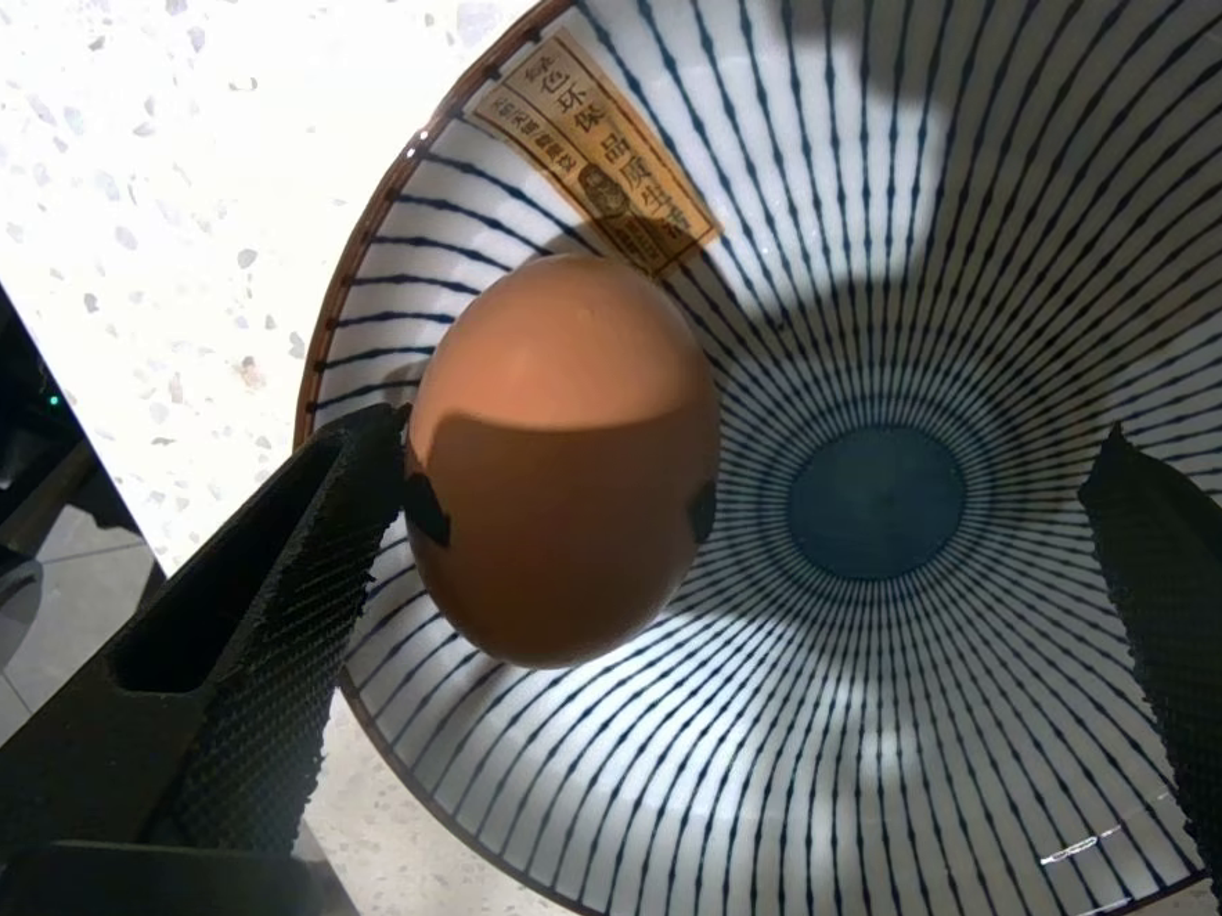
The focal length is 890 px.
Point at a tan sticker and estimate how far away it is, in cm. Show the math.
Position in the image: (557, 108)
Edges: (512, 67), (690, 254)
Size in the image = √((690 − 512)² + (254 − 67)²) = 258 px
Physical size ≈ 3.5 cm
Distance = focal length × physical size / size in the image = 890 × 3.5 / 258 = 12.1 cm
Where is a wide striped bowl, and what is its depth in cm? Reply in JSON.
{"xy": [1153, 216], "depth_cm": 13.0}
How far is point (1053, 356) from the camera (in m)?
0.142
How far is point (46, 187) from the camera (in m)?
0.135
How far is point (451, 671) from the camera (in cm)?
15.6
